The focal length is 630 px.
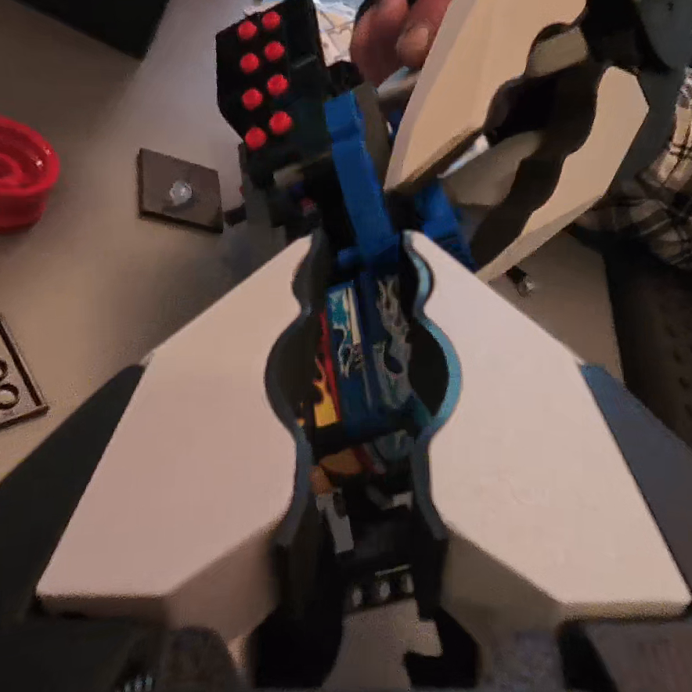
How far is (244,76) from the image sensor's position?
6.95 inches

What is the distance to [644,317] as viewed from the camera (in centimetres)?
39.7

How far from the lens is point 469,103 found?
153mm

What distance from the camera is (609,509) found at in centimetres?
7.3

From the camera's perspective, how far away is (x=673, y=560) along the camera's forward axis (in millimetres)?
68

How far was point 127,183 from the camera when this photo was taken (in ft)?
0.771

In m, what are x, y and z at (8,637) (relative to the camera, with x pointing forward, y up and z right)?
(0.063, -0.027, -0.032)

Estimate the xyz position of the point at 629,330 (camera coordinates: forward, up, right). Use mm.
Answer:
(393, 12, 181)

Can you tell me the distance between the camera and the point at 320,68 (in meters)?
0.166

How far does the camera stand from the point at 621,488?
0.075m

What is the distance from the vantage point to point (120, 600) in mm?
66
